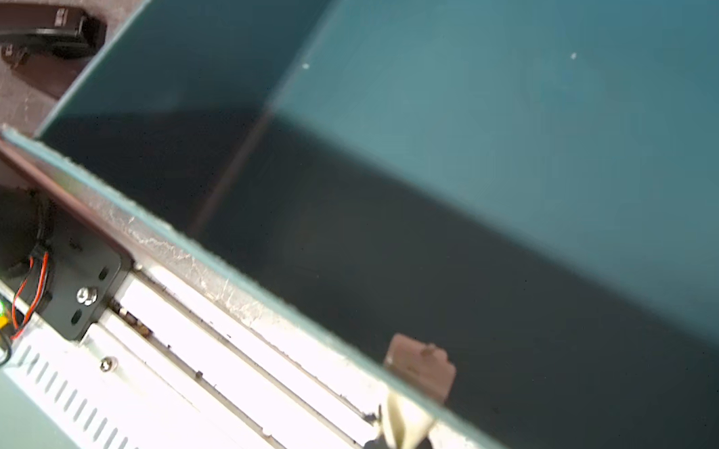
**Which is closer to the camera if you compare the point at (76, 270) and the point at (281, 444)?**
the point at (281, 444)

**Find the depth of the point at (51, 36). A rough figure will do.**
39 cm

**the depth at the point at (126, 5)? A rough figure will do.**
42 cm

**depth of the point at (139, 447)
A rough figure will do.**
34 cm

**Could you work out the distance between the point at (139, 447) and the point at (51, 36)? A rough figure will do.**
31 cm

